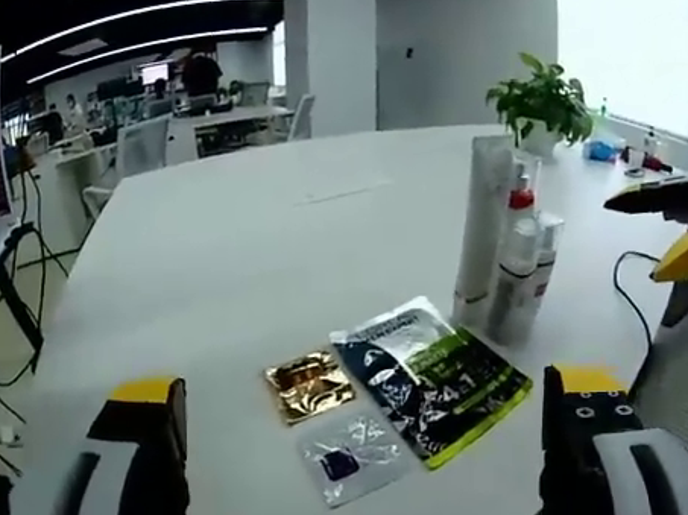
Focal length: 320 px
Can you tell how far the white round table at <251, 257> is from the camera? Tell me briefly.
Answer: 44.3 centimetres, roughly.
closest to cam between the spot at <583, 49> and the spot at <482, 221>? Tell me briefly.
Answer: The spot at <482, 221> is nearer the lens.
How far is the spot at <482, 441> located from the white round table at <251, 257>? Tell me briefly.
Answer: They're about 36.5 centimetres apart.
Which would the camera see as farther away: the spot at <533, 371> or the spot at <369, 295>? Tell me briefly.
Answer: I'd go with the spot at <369, 295>.
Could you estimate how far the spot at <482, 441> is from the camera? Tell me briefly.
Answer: I'd say 19.9 centimetres.
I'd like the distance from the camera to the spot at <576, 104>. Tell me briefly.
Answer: 74.7 centimetres or so.
